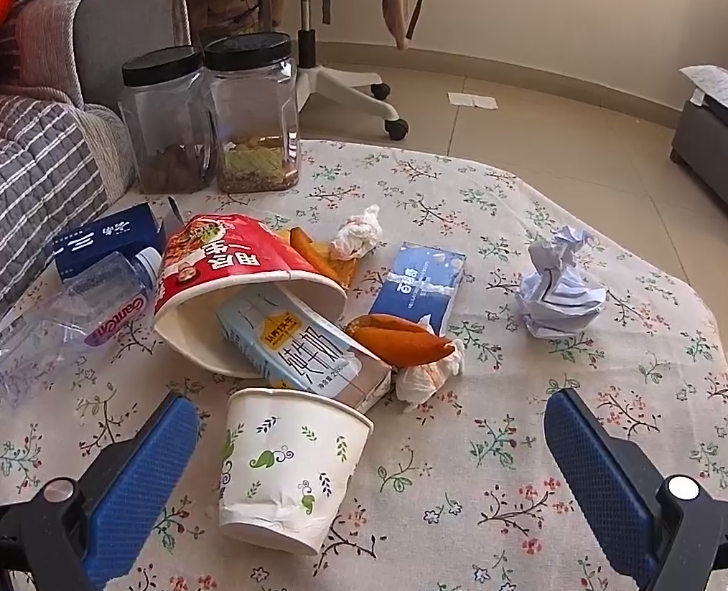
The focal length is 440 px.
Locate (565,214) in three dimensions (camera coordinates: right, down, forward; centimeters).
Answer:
(24.4, -9.7, 49.2)

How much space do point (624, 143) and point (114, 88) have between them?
4.919ft

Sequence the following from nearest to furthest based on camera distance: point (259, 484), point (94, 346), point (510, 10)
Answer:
point (259, 484) → point (94, 346) → point (510, 10)

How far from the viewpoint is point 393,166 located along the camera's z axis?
51.4 centimetres

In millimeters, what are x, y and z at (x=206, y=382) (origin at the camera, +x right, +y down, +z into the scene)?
(-113, 63, 299)

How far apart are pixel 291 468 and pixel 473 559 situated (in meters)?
0.118

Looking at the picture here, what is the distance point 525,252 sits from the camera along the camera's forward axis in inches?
16.30

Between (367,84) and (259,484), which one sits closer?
(259,484)

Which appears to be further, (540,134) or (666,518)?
(540,134)

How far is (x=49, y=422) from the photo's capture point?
0.853 feet

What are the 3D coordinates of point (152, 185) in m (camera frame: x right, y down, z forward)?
(-0.252, -0.128, 0.472)

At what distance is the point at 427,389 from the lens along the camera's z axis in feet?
0.919

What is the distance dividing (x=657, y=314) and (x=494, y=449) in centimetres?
21.5

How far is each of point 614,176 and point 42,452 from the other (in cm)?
134.9

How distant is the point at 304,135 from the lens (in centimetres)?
116.2

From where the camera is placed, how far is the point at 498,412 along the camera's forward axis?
286 millimetres

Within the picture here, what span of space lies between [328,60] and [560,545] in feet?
6.299

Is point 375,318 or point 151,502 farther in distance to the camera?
point 375,318

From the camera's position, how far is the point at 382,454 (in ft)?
0.877

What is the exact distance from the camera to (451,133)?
1.210m

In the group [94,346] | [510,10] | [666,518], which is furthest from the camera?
[510,10]

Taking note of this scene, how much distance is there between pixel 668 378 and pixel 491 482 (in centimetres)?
17.4

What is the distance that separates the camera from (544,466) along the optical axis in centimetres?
25.4
